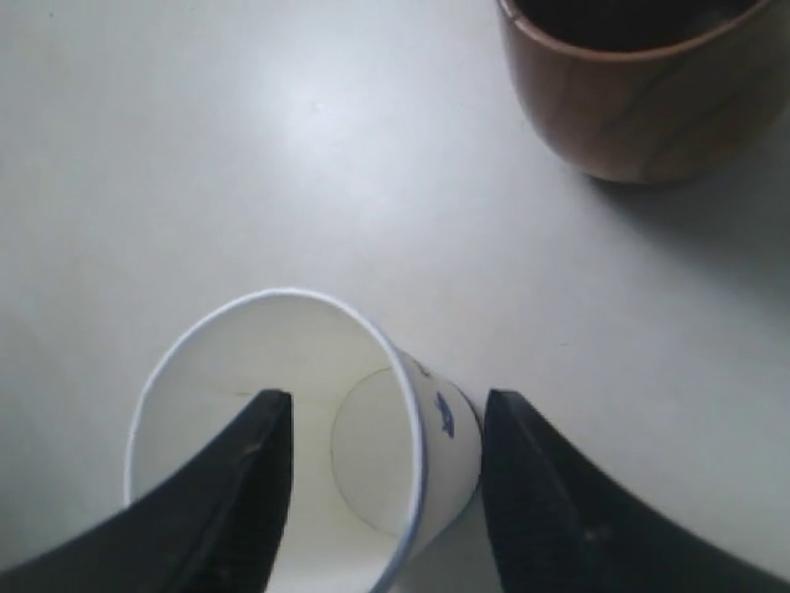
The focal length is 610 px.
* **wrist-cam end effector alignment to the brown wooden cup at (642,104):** 0.057 metres right and 0.059 metres up
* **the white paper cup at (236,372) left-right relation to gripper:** Left
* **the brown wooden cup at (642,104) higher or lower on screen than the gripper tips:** Higher
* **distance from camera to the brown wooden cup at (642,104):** 0.136 metres
